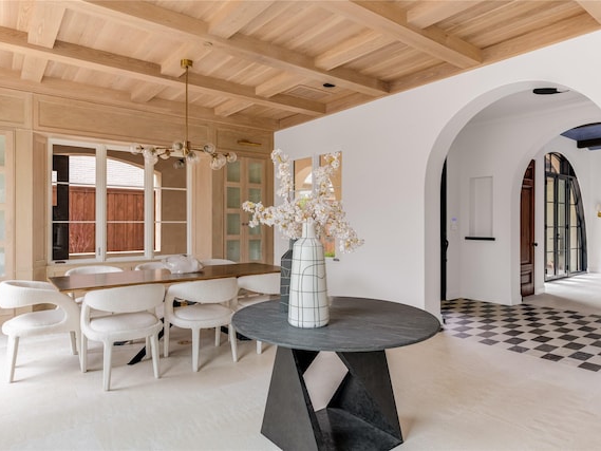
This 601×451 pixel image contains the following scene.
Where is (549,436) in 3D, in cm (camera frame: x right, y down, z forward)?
(143, 121, 227)

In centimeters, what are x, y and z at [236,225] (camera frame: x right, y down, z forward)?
(-105, 0, 640)

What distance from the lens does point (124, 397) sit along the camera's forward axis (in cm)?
274

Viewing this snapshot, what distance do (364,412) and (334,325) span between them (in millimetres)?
724

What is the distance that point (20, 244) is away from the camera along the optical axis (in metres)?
4.60

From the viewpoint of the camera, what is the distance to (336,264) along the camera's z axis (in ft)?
17.8

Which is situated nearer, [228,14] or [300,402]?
[300,402]

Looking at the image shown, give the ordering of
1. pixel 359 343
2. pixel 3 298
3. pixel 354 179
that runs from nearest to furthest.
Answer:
1. pixel 359 343
2. pixel 3 298
3. pixel 354 179

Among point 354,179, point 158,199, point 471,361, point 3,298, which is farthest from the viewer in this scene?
point 158,199

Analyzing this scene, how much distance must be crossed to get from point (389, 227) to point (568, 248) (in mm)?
6427

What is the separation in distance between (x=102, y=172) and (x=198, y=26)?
2.87 meters

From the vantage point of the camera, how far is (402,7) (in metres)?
3.03

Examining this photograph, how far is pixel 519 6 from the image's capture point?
3.03 metres

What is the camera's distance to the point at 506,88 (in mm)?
3730

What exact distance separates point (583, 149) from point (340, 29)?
789 cm

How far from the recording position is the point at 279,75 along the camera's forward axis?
4530 millimetres

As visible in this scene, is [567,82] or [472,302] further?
[472,302]

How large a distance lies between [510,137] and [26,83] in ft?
20.8

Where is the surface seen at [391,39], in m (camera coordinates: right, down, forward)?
(0.80, -1.63, 3.47)

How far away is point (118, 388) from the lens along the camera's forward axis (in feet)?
9.48

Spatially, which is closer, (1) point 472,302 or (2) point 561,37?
(2) point 561,37

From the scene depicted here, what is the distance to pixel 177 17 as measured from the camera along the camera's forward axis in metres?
3.10

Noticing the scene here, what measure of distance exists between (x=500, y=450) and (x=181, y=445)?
68.4 inches
